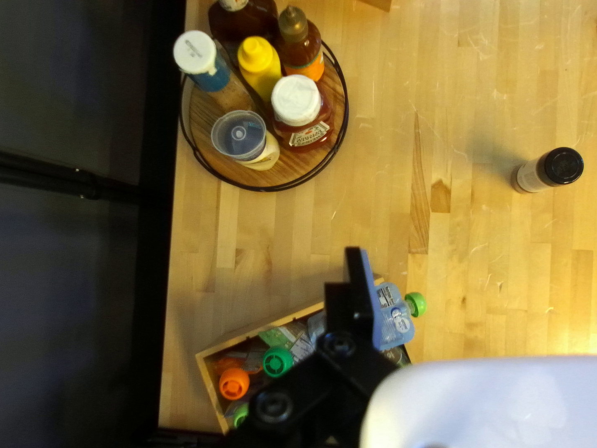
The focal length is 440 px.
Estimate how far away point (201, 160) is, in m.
0.639
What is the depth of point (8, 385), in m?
0.561
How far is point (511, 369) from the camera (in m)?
0.079
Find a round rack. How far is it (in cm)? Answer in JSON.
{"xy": [297, 167], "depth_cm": 62.4}
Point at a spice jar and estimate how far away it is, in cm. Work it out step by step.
Location: (554, 170)
Edge pixels: (543, 155), (551, 187)
Span in pixels = sqrt((551 - 543)^2 + (187 - 155)^2) = 33 px
Physical span ≈ 3.9 cm
Depth = focal length * physical span / span in pixels = 440 * 3.9 / 33 = 52.0 cm
